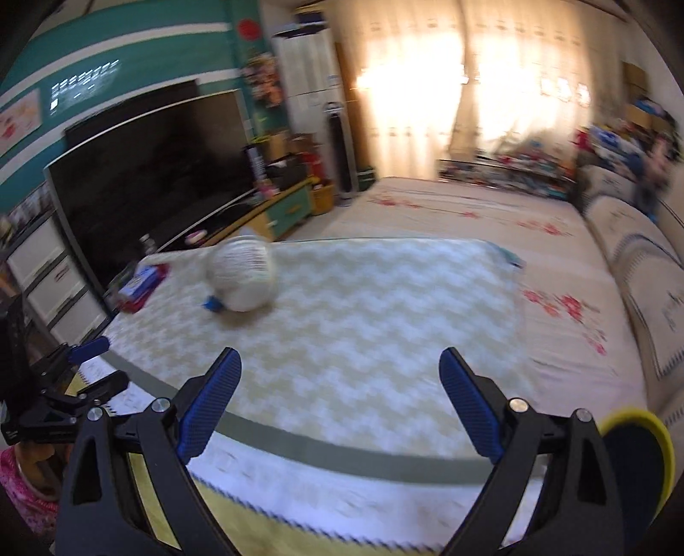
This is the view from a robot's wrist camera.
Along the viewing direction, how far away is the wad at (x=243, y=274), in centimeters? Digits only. 26.2
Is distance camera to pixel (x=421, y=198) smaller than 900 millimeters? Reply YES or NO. NO
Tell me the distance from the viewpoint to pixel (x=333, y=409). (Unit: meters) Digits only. 0.192
